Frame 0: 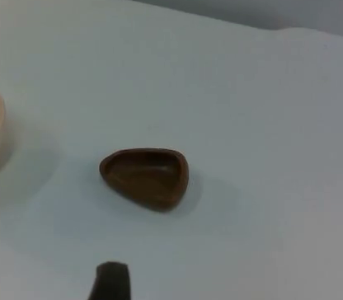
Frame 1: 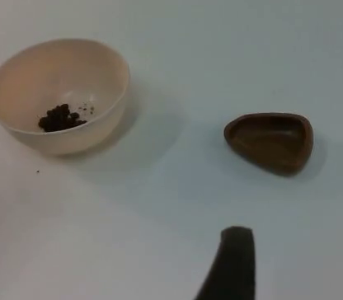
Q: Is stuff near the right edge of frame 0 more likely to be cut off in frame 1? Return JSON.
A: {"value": "yes"}
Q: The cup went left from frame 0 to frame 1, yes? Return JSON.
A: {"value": "no"}
